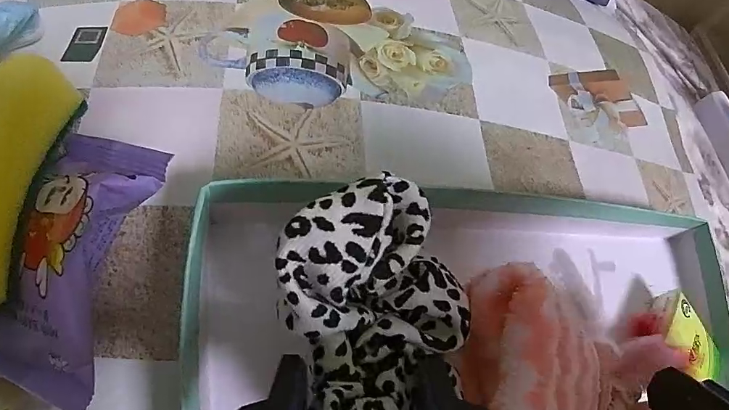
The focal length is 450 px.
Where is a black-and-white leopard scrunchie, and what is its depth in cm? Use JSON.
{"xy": [369, 304], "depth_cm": 12.4}
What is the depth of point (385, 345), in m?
0.117
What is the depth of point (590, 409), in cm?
13.6
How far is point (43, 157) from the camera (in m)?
0.130
